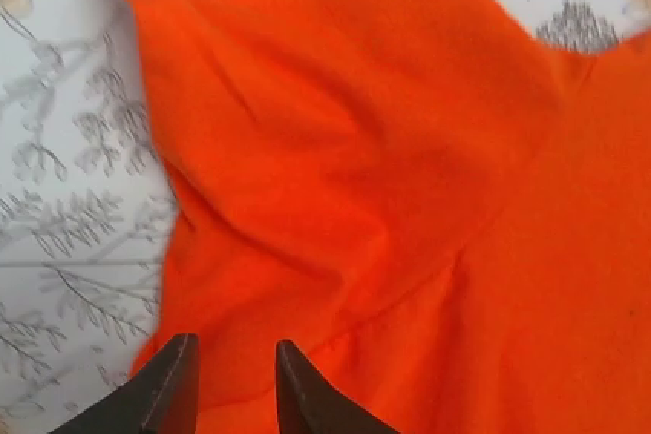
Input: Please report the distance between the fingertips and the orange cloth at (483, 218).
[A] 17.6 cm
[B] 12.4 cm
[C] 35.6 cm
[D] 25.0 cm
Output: [B]
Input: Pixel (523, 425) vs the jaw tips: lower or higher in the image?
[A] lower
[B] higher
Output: [A]
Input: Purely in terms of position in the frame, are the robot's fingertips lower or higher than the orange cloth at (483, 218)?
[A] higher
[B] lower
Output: [B]
